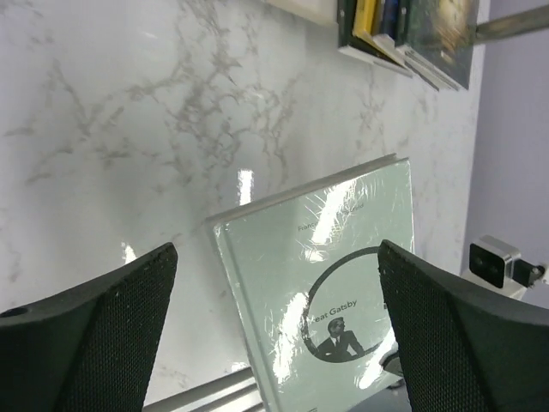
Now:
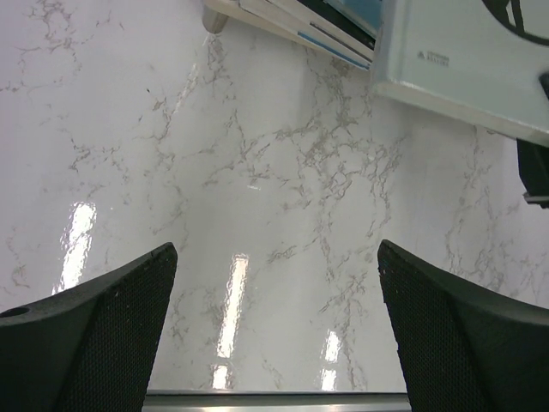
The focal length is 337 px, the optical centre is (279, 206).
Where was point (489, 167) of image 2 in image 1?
[383, 103]
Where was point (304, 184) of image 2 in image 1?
[181, 155]
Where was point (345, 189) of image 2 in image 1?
[233, 153]
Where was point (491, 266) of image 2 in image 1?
hidden
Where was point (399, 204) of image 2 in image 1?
[296, 159]
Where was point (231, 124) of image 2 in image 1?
[53, 84]
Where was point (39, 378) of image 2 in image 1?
on the gripper
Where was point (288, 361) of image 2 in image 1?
[191, 358]
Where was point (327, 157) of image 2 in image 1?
[206, 116]
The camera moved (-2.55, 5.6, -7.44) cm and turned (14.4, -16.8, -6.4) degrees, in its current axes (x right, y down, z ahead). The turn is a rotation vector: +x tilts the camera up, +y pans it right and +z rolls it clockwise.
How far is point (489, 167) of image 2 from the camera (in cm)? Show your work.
In image 1: (383, 103)
Lens distortion: small
Without the rotation = (383, 103) rotated by (-14.4, 16.8, 6.4) degrees = (506, 202)
Disparity in y = 202 - 167 = 35 px
Pixels from centre = 202 - 206 = -4 px
Depth = (focal length × move down - pixels from centre × move ahead) / disparity = (337 × 5.6 - (-4) × (-7.44)) / 35 = (1887.2 - 29.76) / 35 = 1857.44 / 35 = 53.1 cm
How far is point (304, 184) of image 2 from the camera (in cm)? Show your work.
In image 1: (181, 155)
Lens distortion: small
Without the rotation = (181, 155) rotated by (-14.4, 16.8, 6.4) degrees = (284, 236)
Disparity in y = 236 - 184 = 52 px
Pixels from centre = 236 - 206 = 30 px
Depth = (focal length × move down - pixels from centre × move ahead) / disparity = (337 × 5.6 - 30 × (-7.44)) / 52 = (1887.2 - (-223.2)) / 52 = 2110.4 / 52 = 40.6 cm
